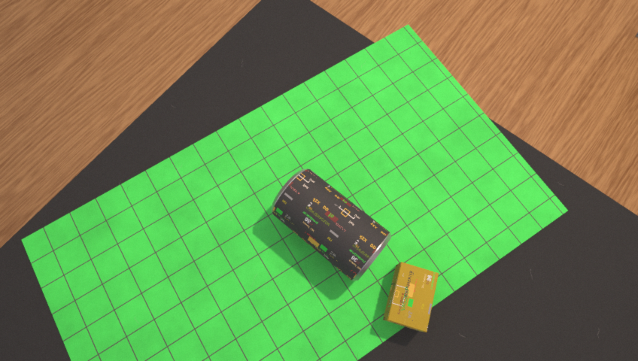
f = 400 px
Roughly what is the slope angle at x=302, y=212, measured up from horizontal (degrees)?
roughly 27 deg

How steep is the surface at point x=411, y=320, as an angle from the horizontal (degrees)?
roughly 0 deg

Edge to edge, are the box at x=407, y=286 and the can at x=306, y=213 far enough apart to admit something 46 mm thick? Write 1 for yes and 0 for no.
0

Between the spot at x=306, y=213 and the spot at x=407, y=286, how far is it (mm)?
roughly 131 mm

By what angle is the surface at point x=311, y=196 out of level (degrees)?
roughly 6 deg

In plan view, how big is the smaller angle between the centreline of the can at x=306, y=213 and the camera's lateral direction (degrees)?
roughly 40 deg

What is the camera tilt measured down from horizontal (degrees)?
roughly 72 deg

